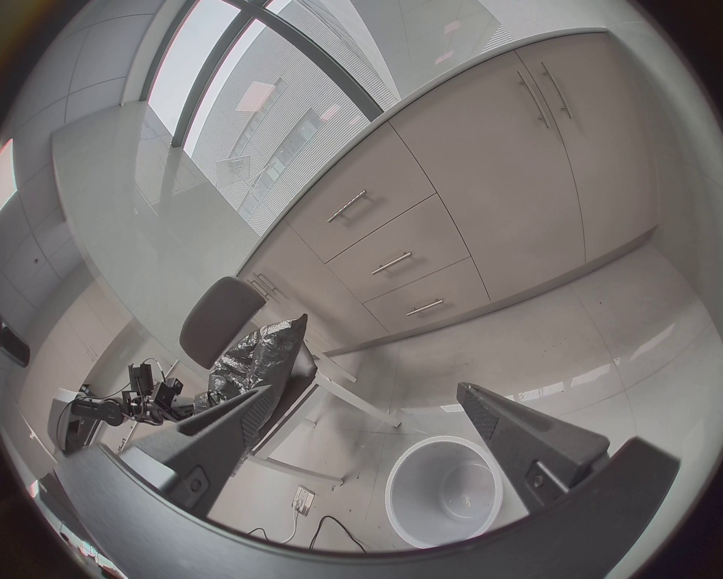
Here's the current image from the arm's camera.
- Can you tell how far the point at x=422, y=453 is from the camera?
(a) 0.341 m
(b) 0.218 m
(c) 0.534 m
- (a) 0.341 m
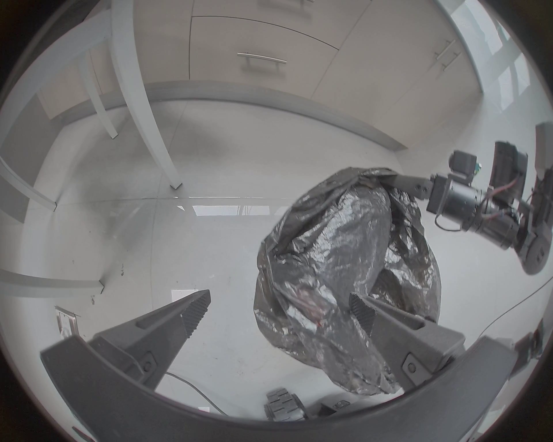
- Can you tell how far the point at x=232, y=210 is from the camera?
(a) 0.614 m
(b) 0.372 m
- (b) 0.372 m
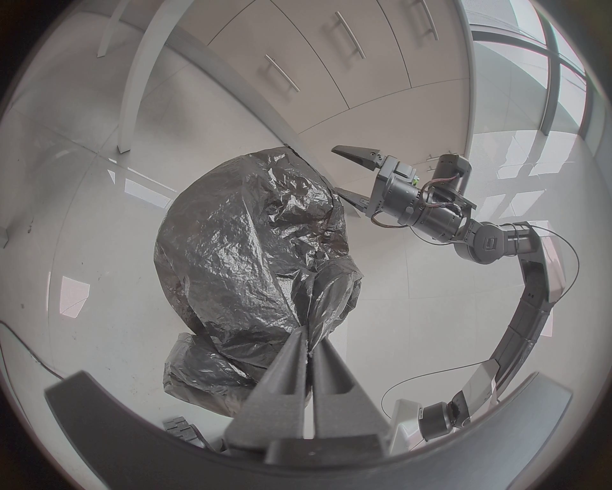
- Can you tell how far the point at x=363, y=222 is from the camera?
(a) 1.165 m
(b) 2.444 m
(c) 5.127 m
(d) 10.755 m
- (a) 1.165 m
